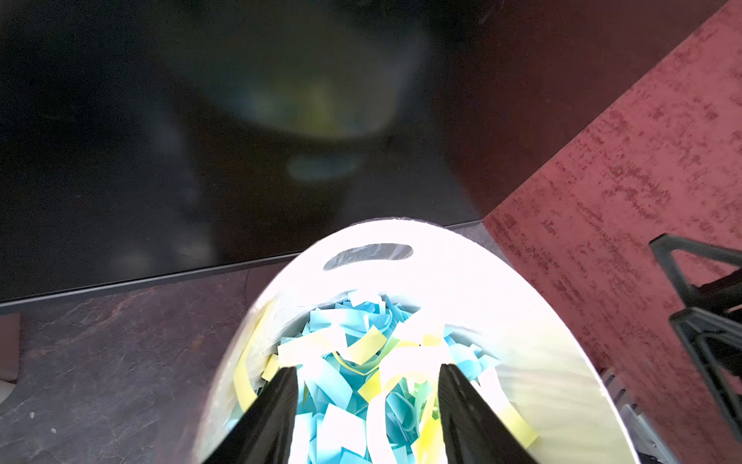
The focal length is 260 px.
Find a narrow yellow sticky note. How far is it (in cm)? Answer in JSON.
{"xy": [372, 342], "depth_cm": 23.8}
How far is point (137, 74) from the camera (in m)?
0.107
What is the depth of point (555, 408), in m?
0.216
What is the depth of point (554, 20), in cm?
17.5
